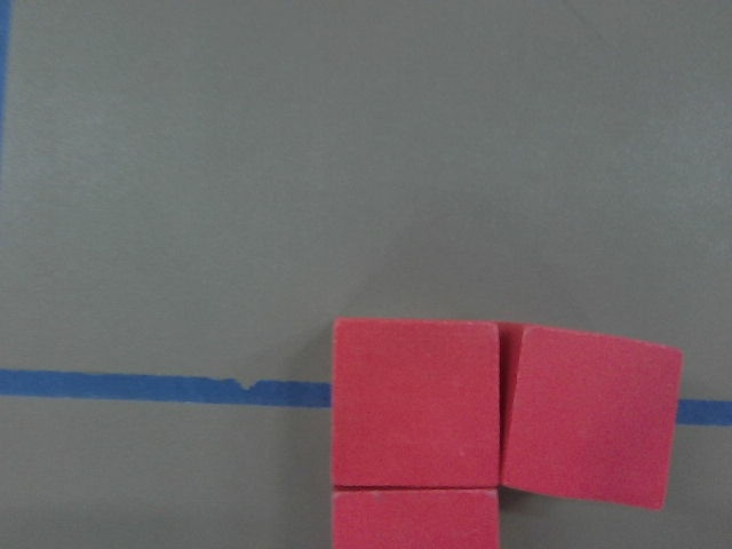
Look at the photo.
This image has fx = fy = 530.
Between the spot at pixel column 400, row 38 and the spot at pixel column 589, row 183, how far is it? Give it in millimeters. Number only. 98
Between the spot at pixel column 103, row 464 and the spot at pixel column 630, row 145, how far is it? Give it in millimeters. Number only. 245
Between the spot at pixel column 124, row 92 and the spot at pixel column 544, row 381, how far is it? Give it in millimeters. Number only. 191
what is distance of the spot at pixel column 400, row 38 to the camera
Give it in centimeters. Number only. 21.7
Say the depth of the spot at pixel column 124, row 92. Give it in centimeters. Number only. 21.1
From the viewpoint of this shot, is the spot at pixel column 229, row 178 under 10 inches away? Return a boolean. True
